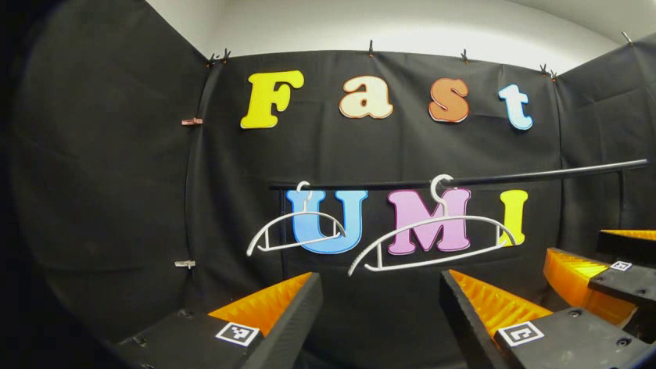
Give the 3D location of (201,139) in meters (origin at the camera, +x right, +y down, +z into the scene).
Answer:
(-0.611, -0.216, 1.060)

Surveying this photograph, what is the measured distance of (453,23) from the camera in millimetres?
1352

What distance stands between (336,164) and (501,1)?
2337 mm

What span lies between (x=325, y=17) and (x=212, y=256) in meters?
1.923

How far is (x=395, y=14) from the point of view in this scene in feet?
4.726

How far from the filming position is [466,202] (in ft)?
3.017

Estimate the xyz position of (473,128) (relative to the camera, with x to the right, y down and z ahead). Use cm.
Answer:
(64.4, -27.8, 95.1)

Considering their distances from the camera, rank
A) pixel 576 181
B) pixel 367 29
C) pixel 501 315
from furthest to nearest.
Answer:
pixel 367 29 → pixel 576 181 → pixel 501 315

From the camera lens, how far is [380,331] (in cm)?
88.6

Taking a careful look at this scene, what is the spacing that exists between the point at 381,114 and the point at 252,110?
59.2 cm

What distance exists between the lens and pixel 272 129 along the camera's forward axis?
1056mm

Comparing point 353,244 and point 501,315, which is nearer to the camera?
point 501,315

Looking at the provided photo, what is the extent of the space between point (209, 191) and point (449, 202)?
1.043 meters

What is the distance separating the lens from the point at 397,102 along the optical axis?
1.013 metres

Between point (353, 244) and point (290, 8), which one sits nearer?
point (353, 244)

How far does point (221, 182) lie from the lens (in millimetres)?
1051

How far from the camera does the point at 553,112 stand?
2.794ft

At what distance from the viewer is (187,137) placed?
1017 mm

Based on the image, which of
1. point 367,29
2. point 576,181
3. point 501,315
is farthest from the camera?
point 367,29

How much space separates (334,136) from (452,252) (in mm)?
737

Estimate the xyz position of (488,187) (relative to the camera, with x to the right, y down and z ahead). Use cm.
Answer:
(67.7, 2.9, 90.8)

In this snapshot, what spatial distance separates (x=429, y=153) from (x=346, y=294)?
2.459 ft
